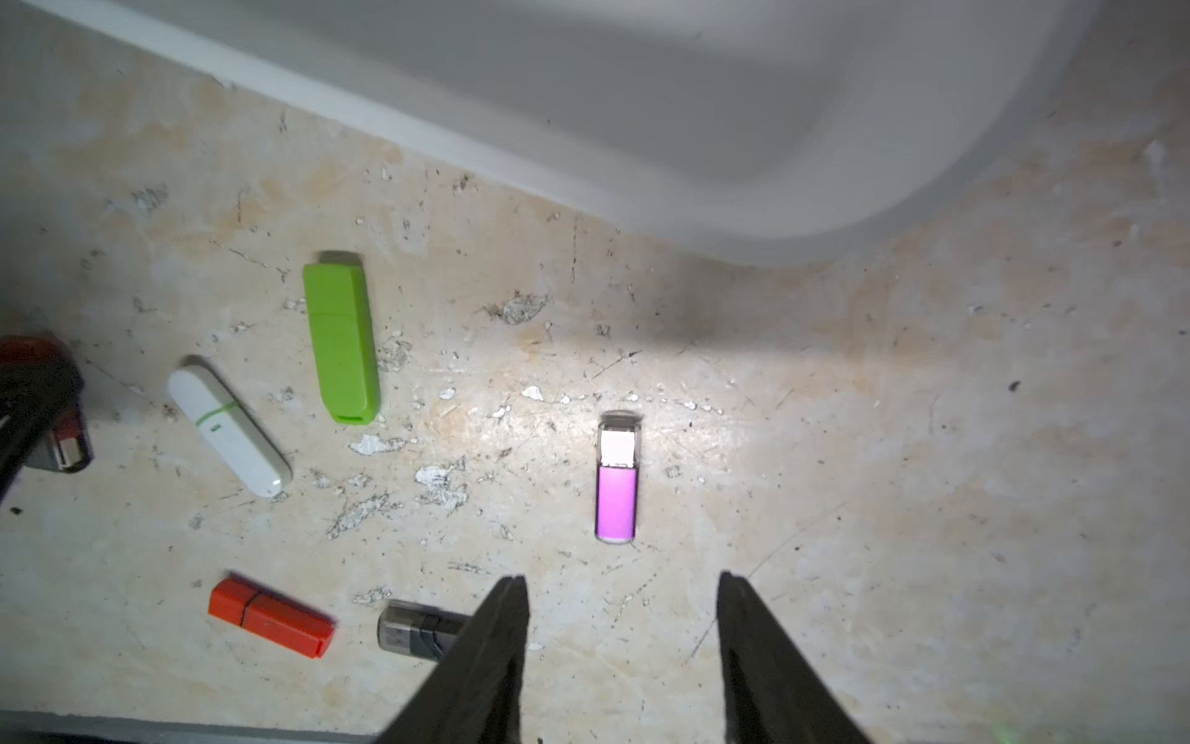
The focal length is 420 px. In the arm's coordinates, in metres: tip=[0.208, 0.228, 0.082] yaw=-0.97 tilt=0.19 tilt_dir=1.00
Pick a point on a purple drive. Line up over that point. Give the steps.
Purple drive: pixel (617, 425)
Going straight down, the gripper lands at: (622, 448)
Error right in the picture ≈ -0.002 m
Error up in the picture ≈ 0.008 m
Picture right, in the arm's axes = (cos(yaw), sin(yaw)) = (cos(-0.97), sin(-0.97)) = (0.565, -0.825)
Picture up, in the arm's axes = (-sin(yaw), cos(yaw)) = (0.825, 0.565)
Move = error right * picture right + error up * picture up = -0.002 * (0.565, -0.825) + 0.008 * (0.825, 0.565) = (0.005, 0.006) m
Goal = tip + move = (0.208, 0.228) + (0.005, 0.006) = (0.213, 0.234) m
Distance to move = sqrt(0.005^2 + 0.006^2) = 0.008 m
Already lined up (within 0.02 m)? 0.008 < 0.02, so yes
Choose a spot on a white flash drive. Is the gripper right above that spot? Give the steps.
White flash drive: pixel (200, 394)
Going straight down, the gripper lands at: (622, 448)
Error right in the picture ≈ -0.167 m
Error up in the picture ≈ 0.018 m
Picture right, in the arm's axes = (cos(yaw), sin(yaw)) = (cos(-0.97), sin(-0.97)) = (0.565, -0.825)
Picture up, in the arm's axes = (-sin(yaw), cos(yaw)) = (0.825, 0.565)
Move = error right * picture right + error up * picture up = -0.167 * (0.565, -0.825) + 0.018 * (0.825, 0.565) = (-0.080, 0.148) m
Goal = tip + move = (0.208, 0.228) + (-0.080, 0.148) = (0.128, 0.376) m
Distance to move = sqrt((-0.080)^2 + 0.148^2) = 0.168 m
Lined up (within 0.02 m)? 0.168 >= 0.02, so no
